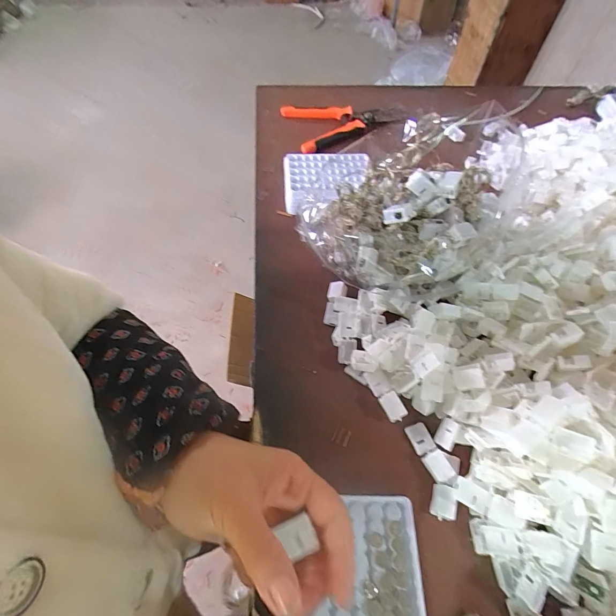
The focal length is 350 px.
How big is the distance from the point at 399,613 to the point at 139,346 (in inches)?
11.58

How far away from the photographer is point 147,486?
8.60 inches

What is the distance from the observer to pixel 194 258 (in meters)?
1.394

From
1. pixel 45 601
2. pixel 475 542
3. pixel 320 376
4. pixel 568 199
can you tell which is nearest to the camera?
pixel 45 601

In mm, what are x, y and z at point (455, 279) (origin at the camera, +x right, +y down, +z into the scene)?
(167, -32, 400)

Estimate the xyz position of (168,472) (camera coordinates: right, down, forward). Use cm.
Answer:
(-8.8, 10.3, 22.1)

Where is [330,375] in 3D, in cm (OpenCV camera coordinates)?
(2.5, 7.3, 38.0)

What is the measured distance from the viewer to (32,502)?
18.8cm

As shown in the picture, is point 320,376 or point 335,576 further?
point 320,376

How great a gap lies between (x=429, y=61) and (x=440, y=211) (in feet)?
5.401

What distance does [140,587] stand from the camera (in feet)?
0.804

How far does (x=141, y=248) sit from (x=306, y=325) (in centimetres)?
119.1

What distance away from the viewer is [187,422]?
22.8 cm

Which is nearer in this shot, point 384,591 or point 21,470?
point 21,470

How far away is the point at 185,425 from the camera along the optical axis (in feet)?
0.745

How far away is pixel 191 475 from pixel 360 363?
0.636ft

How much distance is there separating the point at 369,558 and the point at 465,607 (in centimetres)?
8.2

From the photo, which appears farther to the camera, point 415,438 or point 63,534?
point 415,438

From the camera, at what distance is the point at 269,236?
494 mm

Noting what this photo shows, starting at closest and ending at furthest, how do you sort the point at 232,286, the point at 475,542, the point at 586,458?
1. the point at 586,458
2. the point at 475,542
3. the point at 232,286

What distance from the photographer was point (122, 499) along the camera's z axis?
0.233m

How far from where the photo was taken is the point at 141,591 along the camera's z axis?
246mm

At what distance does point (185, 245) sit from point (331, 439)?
1.243 m
